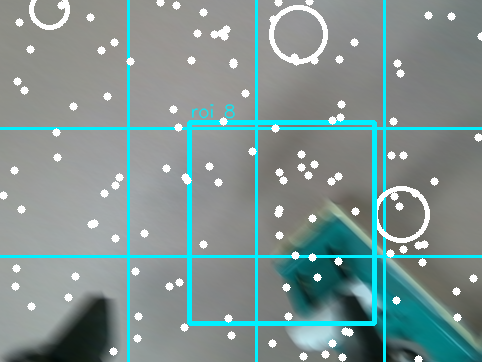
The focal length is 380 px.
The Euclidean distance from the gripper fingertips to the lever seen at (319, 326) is 4.2 centimetres.
